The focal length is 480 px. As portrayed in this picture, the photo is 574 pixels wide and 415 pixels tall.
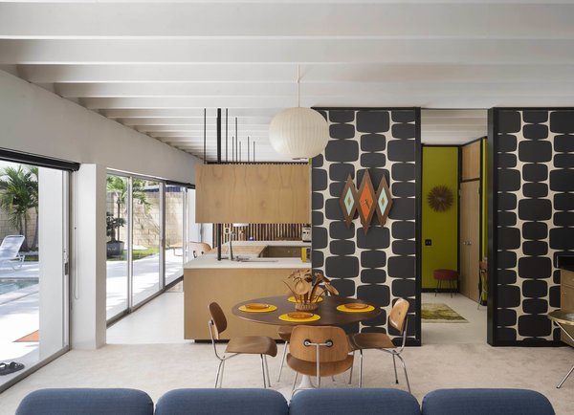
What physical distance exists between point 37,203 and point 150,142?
308cm

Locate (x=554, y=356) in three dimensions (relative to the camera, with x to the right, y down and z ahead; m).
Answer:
(2.98, 1.66, 5.29)

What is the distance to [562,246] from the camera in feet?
18.6

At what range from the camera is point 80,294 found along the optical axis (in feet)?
18.0

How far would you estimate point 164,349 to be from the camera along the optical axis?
5.49 metres

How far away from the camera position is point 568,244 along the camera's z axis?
223 inches

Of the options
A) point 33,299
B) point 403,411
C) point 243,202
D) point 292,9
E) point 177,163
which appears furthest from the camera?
point 177,163

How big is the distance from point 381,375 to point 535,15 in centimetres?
334

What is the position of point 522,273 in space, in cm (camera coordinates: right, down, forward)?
(282, 80, 569)

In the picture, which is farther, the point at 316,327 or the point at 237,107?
the point at 237,107

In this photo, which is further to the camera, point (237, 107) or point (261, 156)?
point (261, 156)

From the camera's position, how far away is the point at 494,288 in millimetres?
5668

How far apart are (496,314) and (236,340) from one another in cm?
330

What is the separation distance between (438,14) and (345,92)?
1889 millimetres

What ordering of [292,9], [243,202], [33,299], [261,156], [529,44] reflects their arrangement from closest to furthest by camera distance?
[292,9] < [529,44] < [33,299] < [243,202] < [261,156]

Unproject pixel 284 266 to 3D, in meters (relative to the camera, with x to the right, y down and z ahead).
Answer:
(-0.03, 0.72, 5.81)

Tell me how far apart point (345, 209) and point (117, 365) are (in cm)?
305

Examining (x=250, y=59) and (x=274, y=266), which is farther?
(x=274, y=266)

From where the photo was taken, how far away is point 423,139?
8711 mm

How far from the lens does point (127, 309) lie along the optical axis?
7492 millimetres

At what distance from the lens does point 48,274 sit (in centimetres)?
527

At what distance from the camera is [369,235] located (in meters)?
5.73

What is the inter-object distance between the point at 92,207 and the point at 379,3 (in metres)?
4.02
